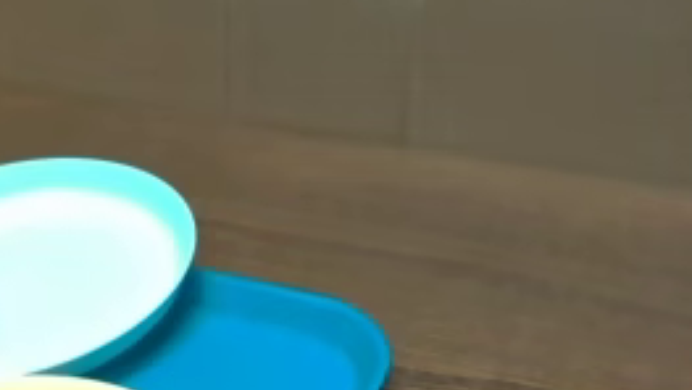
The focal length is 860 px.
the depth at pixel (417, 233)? 52.8 centimeters
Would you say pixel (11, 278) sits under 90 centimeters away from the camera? Yep
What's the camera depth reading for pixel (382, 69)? 63.4 centimeters
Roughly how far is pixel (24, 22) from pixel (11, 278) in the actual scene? 35.0 centimeters
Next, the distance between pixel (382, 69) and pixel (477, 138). 8.6 centimeters
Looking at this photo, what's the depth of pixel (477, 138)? 63.2 centimeters
